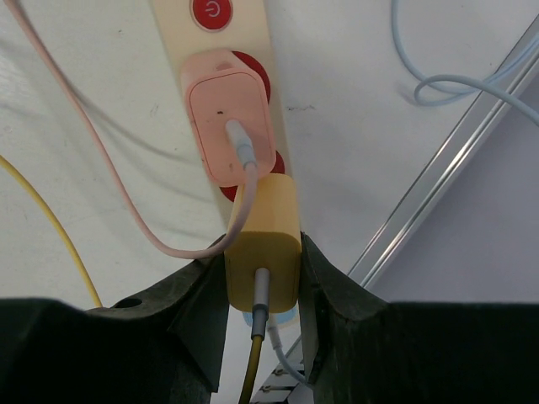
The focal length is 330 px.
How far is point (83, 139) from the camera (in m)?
0.170
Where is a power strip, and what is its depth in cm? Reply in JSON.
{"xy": [194, 25], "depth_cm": 13.4}
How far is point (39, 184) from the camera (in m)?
0.174
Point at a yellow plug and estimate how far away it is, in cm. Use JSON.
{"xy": [268, 243], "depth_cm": 11.8}
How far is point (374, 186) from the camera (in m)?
0.254
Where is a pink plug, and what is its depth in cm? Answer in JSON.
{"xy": [223, 90], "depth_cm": 10.8}
